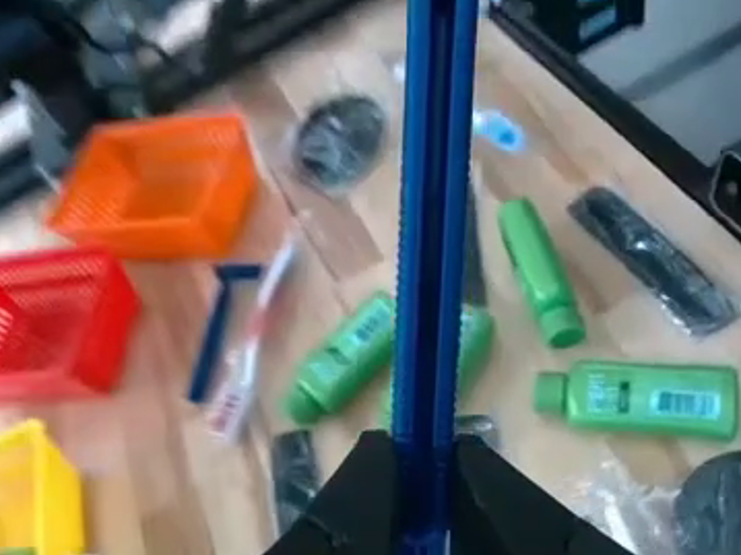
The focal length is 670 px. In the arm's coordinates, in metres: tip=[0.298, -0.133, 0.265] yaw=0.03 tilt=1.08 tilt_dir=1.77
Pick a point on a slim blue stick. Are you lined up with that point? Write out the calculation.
Slim blue stick: at (415, 232)
Going straight down, the gripper lands at: (423, 479)
Gap right in the picture ≈ 0.009 m
Gap up in the picture ≈ 0.018 m
Picture right, in the arm's axes = (cos(yaw), sin(yaw)) = (cos(0.03), sin(0.03)) = (1.000, 0.030)
Picture up, in the arm's axes = (-sin(yaw), cos(yaw)) = (-0.030, 1.000)
Move = gap right × picture right + gap up × picture up = 0.009 × (1.000, 0.030) + 0.018 × (-0.030, 1.000) = (0.008, 0.018) m
New position = tip + move = (0.298, -0.133) + (0.008, 0.018) = (0.306, -0.115) m
Length of the move = √(0.008² + 0.018²) = 0.01970 m
Lined up (within 0.02 m)? 0.01970 < 0.02, so yes
